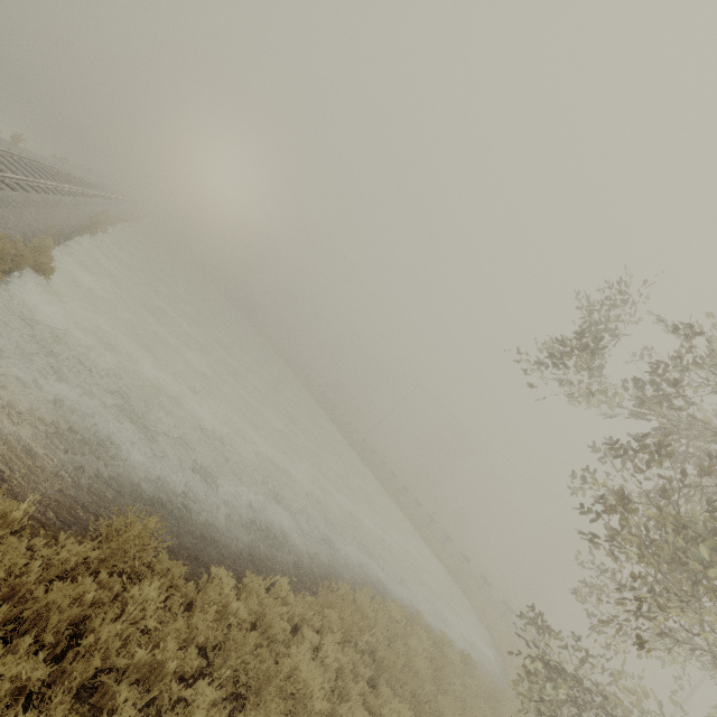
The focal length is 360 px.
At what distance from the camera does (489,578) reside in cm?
3484

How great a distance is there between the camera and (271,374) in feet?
114

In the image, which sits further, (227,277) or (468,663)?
(227,277)

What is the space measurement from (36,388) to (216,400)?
8.69 m

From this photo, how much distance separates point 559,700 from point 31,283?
680 inches

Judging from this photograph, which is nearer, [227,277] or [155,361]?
[155,361]

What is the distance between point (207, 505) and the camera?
800 cm

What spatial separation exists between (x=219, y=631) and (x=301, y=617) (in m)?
2.54

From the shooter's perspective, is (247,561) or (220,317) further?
(220,317)

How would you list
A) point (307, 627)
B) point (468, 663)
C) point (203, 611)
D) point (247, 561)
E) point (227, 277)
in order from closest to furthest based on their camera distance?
point (203, 611), point (307, 627), point (247, 561), point (468, 663), point (227, 277)

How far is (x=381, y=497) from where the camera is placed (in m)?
28.1

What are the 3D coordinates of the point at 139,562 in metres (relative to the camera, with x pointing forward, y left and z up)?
(4.68, 2.86, -2.67)

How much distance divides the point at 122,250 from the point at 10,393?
25145 mm

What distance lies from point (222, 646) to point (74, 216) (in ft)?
67.8

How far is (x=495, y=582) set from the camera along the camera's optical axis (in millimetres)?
34750

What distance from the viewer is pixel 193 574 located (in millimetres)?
5965

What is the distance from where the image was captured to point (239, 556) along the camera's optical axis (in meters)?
7.36

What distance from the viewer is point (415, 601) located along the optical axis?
45.6ft

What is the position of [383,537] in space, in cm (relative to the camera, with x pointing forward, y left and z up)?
(1850, -130, -922)

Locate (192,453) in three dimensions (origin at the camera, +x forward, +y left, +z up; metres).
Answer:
(9.52, 4.42, -2.51)

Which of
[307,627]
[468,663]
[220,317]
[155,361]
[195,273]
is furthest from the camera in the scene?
[195,273]
